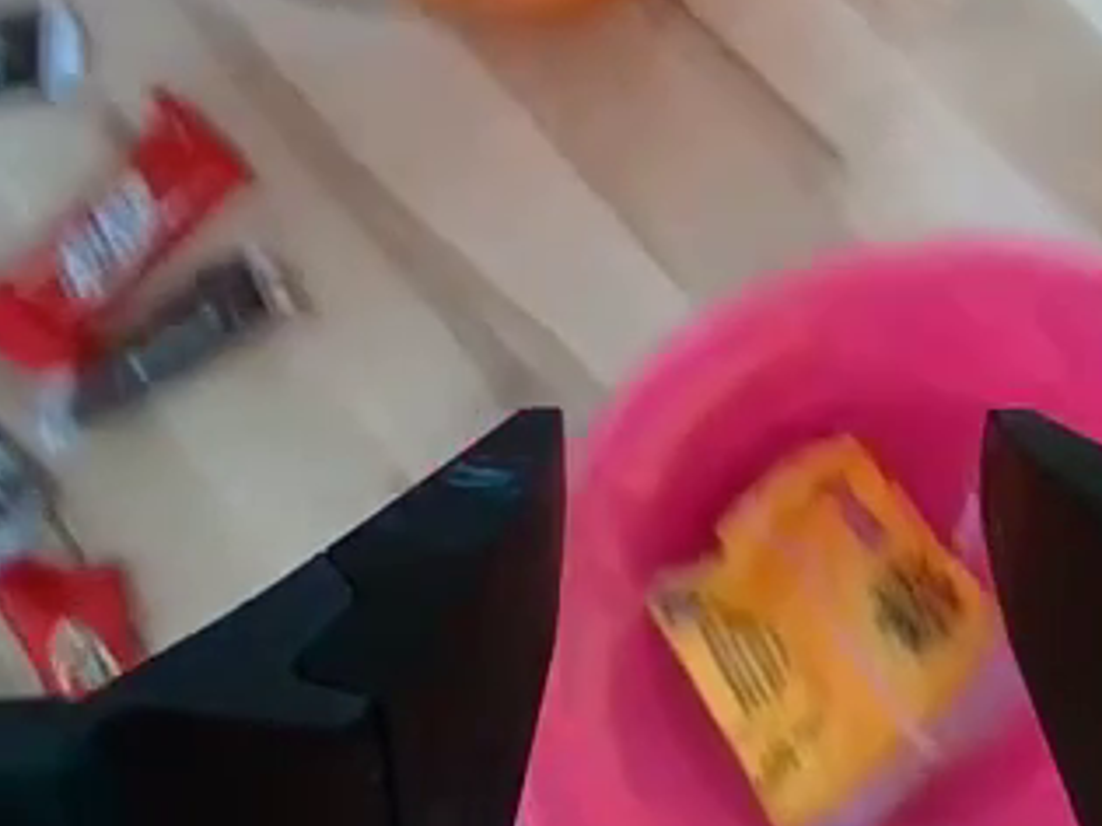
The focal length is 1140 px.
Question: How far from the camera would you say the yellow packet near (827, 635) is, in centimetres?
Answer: 26.9 cm

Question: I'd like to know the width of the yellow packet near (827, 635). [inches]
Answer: 2.8 in

